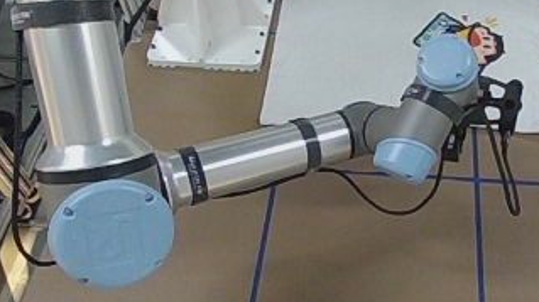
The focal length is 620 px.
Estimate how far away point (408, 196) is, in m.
1.217
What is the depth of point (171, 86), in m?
1.381
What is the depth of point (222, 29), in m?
1.431
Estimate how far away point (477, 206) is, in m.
1.200
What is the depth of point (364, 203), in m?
1.197
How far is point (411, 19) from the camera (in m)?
1.506
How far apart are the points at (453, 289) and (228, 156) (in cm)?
49.0
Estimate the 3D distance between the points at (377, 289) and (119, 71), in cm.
61.9
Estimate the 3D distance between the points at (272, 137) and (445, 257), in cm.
44.2
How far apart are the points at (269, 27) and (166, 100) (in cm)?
30.2
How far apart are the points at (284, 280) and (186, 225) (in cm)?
22.5
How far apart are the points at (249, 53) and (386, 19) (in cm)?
34.4
